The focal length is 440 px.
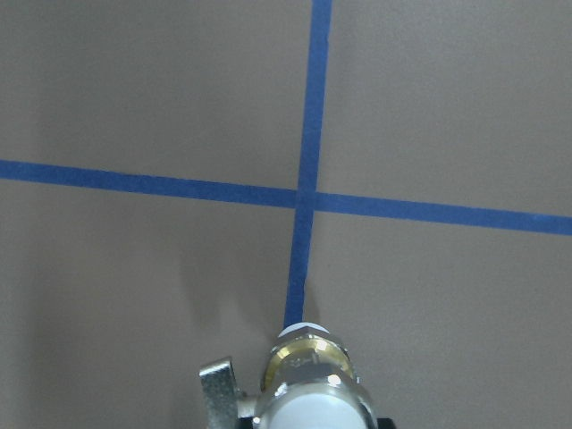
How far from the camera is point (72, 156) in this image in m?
0.231

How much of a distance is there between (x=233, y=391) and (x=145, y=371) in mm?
75

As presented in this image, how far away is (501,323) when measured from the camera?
9.52 inches

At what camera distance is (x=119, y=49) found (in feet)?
0.739

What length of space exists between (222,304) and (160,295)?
0.034 m

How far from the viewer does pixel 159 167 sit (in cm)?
23.2

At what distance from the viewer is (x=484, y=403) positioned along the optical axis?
24.6cm

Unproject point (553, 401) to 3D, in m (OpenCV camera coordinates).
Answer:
(0.131, 0.106, 0.246)

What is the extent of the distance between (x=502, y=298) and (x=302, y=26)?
182 mm

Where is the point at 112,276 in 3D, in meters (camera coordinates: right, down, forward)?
(-0.115, 0.033, 0.237)

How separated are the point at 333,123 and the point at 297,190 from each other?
0.040m

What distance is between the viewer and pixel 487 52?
0.228 meters

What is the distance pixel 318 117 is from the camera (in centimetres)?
23.0

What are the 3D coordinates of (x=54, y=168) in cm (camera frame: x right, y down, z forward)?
(-14.2, -2.5, 23.1)

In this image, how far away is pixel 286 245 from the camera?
0.237 m

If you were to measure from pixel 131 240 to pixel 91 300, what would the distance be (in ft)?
0.133

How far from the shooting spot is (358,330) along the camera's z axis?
241mm

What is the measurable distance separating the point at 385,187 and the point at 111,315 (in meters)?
0.166
